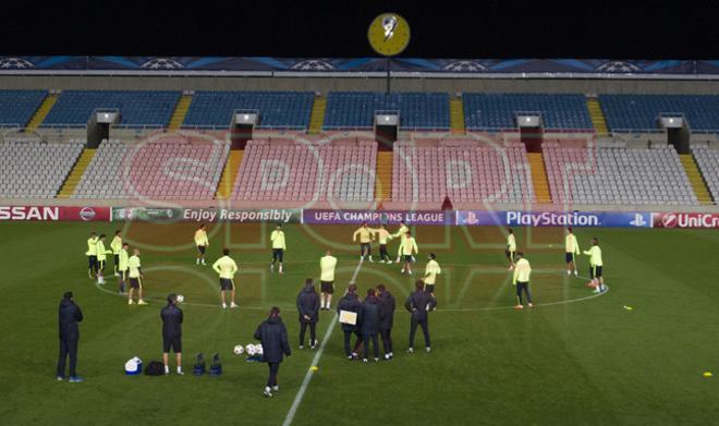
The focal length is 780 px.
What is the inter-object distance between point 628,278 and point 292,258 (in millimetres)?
14154

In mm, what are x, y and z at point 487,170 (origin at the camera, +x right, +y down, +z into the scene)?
(9753, -3237, 59344)

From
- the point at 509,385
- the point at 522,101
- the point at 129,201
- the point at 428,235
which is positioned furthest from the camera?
the point at 522,101

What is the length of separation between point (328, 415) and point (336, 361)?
3.74m

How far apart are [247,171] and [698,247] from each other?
33.2 meters

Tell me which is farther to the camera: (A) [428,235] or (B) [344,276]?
(A) [428,235]

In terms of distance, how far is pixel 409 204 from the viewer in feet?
182

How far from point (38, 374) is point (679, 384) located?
13.3m

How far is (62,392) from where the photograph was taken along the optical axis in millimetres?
15016

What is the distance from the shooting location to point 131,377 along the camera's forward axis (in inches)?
632

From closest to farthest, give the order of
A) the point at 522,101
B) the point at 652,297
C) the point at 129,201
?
the point at 652,297
the point at 129,201
the point at 522,101

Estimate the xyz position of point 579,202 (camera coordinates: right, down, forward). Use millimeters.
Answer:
(15589, -774, 55312)

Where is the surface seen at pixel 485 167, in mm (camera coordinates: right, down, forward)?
(9668, -3516, 59844)

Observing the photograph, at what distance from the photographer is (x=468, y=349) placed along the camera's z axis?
18750 millimetres

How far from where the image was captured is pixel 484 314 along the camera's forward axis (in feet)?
75.5

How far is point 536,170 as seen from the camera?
59969 mm

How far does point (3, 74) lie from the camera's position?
71.3 m

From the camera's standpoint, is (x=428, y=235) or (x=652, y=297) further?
(x=428, y=235)

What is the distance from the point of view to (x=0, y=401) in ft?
47.4

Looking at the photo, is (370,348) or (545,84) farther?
(545,84)

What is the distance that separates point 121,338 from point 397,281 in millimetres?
11846

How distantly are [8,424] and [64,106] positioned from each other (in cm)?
5955

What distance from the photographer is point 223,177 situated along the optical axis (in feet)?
194
